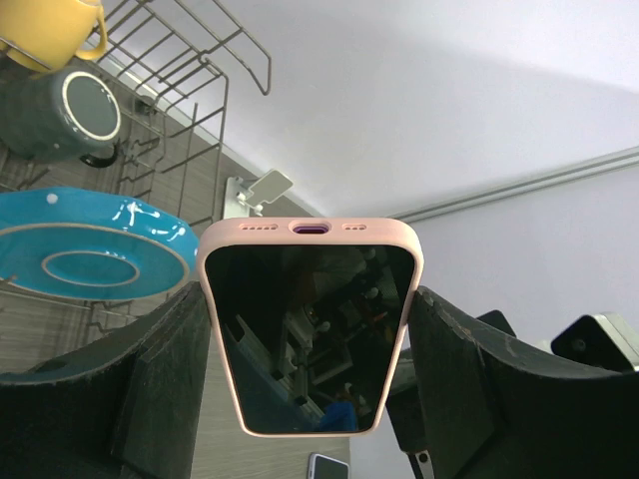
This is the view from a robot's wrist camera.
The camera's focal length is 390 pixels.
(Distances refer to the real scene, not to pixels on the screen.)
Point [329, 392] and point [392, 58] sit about 0.592 m from each other.
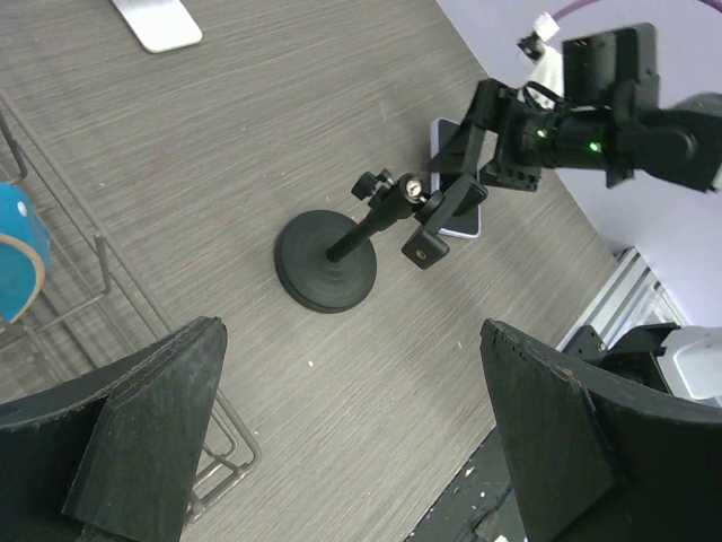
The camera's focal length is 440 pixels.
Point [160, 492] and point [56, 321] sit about 0.290 m from each other.
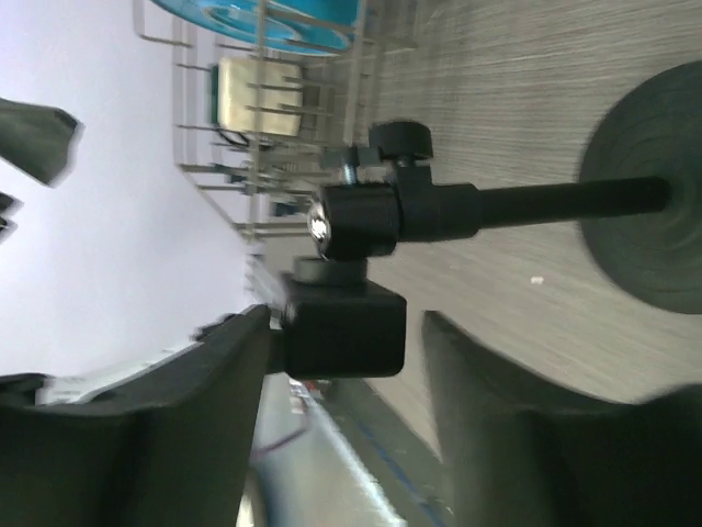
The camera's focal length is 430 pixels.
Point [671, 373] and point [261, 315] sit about 0.215 m from each other.
